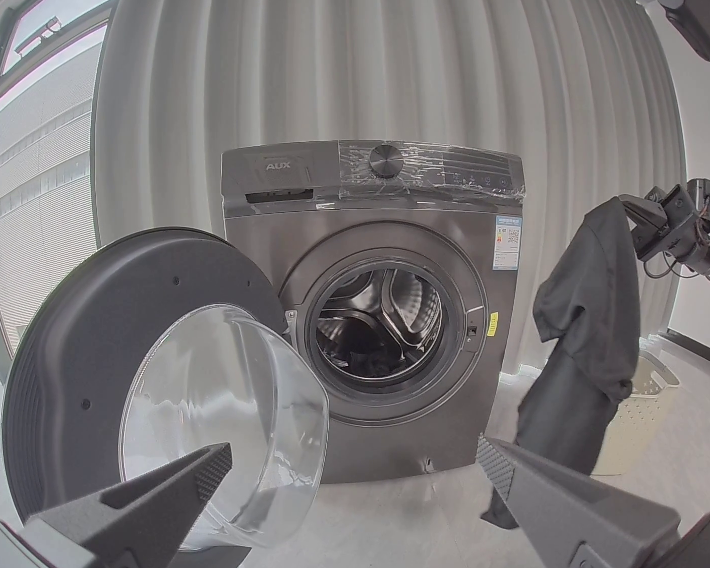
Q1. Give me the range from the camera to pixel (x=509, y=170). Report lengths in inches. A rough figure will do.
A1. 18 in

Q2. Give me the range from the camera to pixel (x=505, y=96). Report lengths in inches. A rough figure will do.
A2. 34 in

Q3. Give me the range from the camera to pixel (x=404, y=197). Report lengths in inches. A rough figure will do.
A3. 18 in

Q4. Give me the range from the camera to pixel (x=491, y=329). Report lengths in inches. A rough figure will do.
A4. 21 in

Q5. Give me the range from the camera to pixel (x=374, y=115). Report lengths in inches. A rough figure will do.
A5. 33 in

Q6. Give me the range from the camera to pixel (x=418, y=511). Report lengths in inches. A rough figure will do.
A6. 20 in

